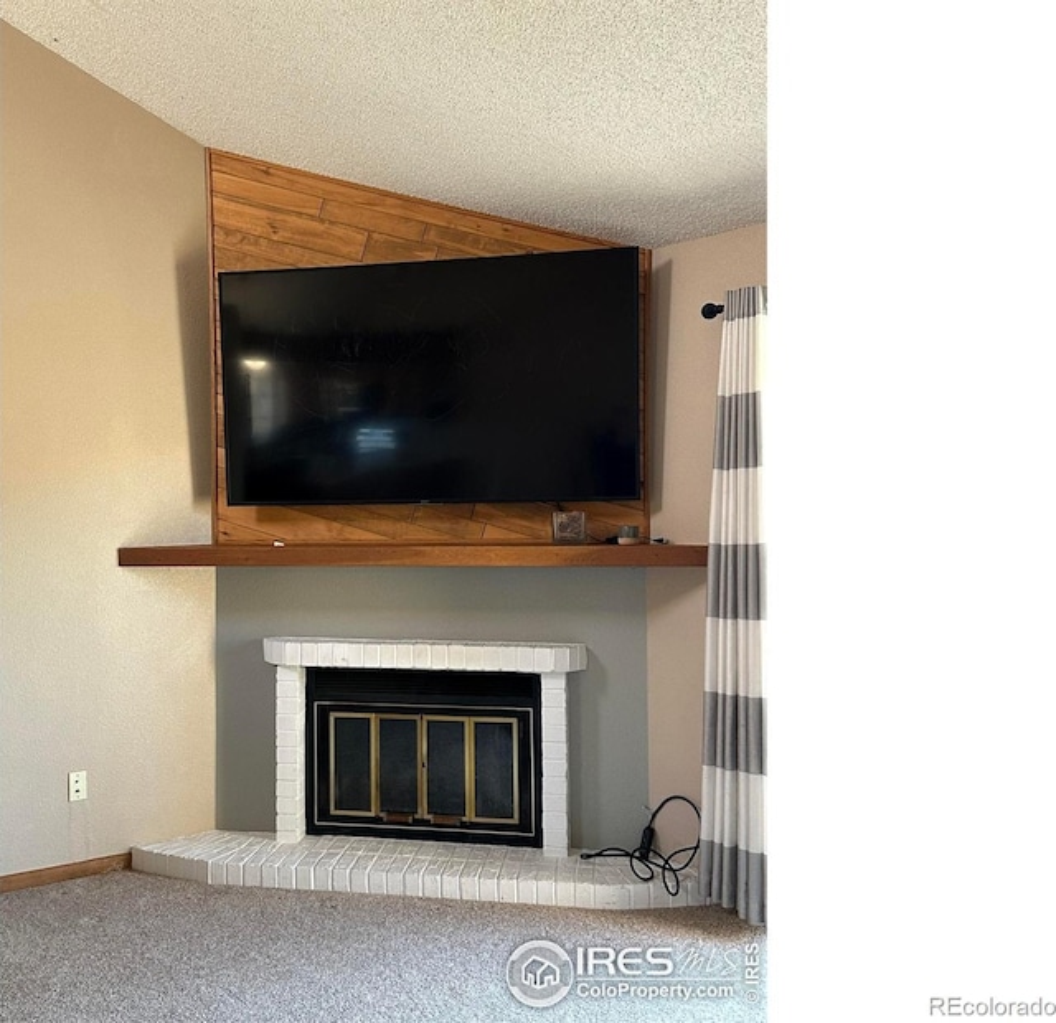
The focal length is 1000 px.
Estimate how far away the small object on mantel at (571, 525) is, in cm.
358.2
